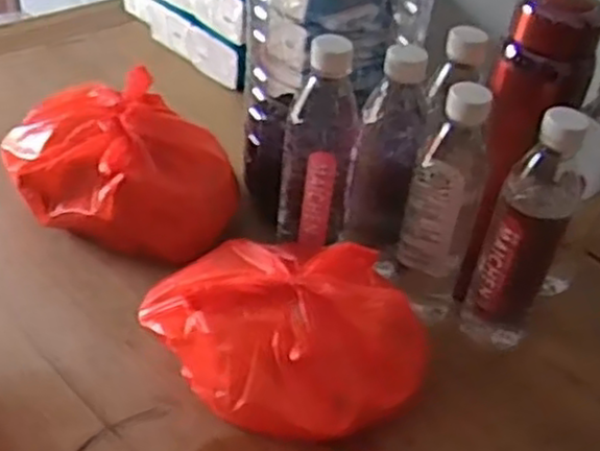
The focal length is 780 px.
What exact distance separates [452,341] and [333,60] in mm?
267

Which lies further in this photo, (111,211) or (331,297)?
(111,211)

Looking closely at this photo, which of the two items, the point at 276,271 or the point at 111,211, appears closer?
the point at 276,271

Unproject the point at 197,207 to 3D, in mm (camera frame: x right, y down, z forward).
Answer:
(-96, -16, 744)

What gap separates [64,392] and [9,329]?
0.280 feet

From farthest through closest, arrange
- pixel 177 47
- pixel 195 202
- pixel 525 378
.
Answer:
1. pixel 177 47
2. pixel 195 202
3. pixel 525 378

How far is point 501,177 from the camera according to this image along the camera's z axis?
635 millimetres

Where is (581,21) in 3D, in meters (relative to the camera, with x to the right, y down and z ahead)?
(0.203, -0.145, 0.576)

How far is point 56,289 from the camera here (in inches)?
27.65

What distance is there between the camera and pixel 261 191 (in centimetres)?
78.1

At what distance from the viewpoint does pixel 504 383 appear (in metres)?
0.67

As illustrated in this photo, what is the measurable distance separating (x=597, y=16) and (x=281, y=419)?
37.5 cm

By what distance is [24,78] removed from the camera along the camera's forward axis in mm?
953

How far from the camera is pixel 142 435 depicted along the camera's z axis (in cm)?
59.5

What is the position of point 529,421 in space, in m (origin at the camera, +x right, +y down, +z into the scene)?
(0.190, 0.162, 0.625)

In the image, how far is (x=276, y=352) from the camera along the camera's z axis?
1.882 ft

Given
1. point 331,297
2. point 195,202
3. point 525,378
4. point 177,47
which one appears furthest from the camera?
point 177,47

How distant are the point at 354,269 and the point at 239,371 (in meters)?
0.14

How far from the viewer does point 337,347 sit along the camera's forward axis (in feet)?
1.90

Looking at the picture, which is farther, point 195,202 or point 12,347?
point 195,202

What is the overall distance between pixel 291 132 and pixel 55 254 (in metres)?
0.25

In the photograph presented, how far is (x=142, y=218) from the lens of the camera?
71.8 cm

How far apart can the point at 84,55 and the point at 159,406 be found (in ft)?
1.91
